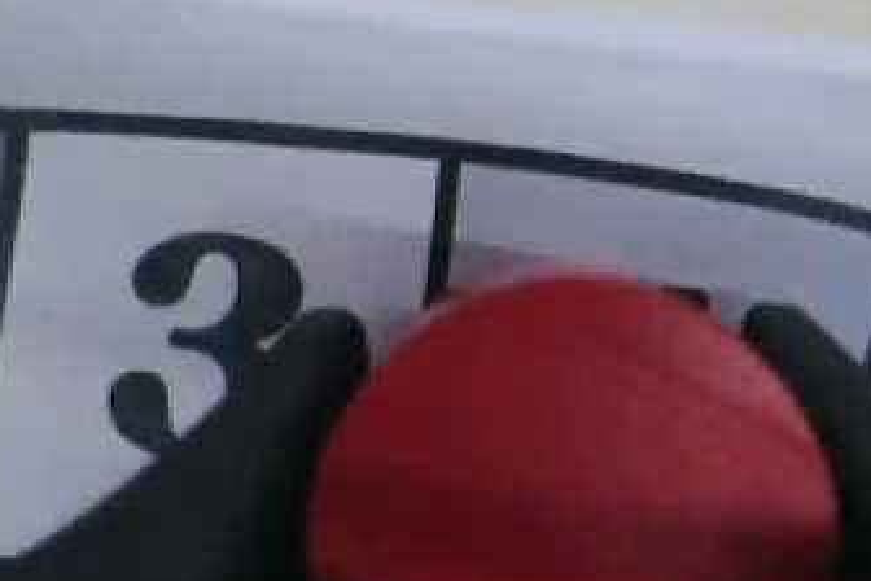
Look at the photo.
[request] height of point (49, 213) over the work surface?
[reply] around 0.0 inches
